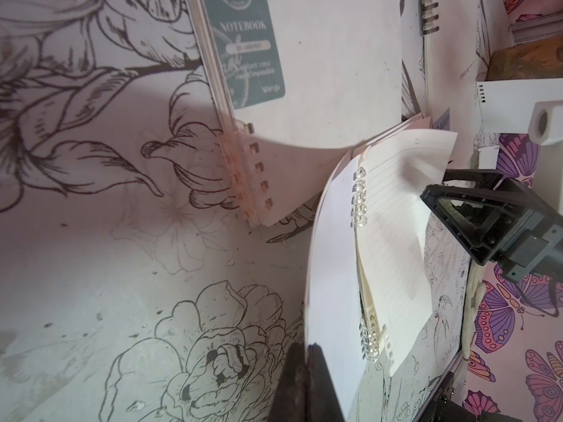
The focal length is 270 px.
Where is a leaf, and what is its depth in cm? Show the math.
Pixel: (87, 167)
Edge pixels: (95, 192), (97, 142)
Span in the image = √((97 - 95)² + (192 - 142)²) = 50 px
Real span ≈ 1.7 cm
Distance = focal length × real span / span in the image = 270 × 1.7 / 50 = 9.2 cm
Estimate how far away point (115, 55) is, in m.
0.098
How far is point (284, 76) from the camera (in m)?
0.143
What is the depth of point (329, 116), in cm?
17.3
